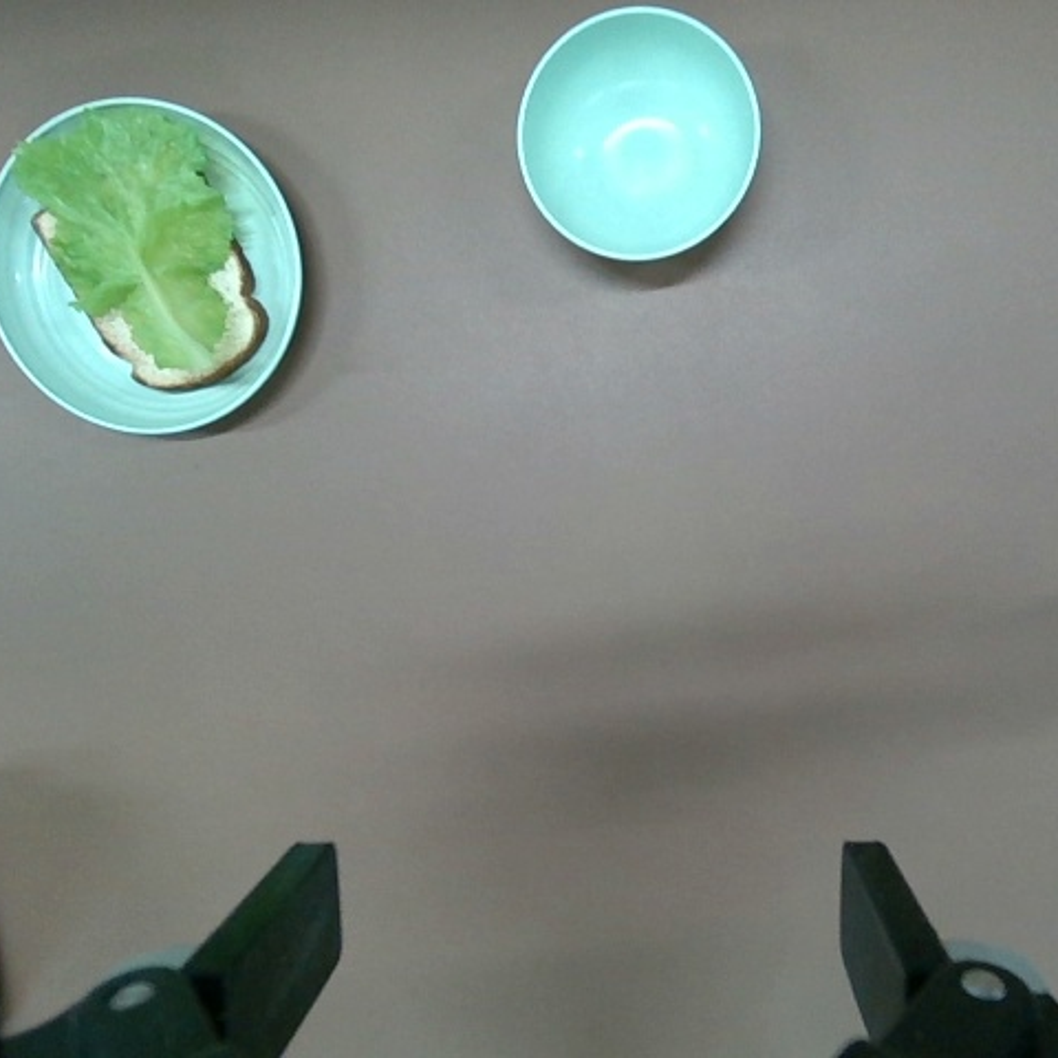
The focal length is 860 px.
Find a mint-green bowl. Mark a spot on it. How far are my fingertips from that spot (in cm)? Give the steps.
Where the fingertips would meet: at (592, 861), depth ≈ 16.4 cm
Mint-green bowl: at (642, 120), depth ≈ 50.3 cm
Ahead = object depth − fingertip depth = 50.3 − 16.4 = 33.9 cm
Right of the fingertips ≈ 0.8 cm
Down from the fingertips ≈ -31.0 cm
Straight-line distance = √(ahead² + right² + down²) = √(33.9² + 0.8² + (-31.0)²) = 45.9 cm
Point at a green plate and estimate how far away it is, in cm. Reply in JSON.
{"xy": [54, 342], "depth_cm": 53.5}
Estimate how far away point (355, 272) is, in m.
0.533
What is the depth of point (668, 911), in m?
0.579
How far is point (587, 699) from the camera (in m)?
0.562
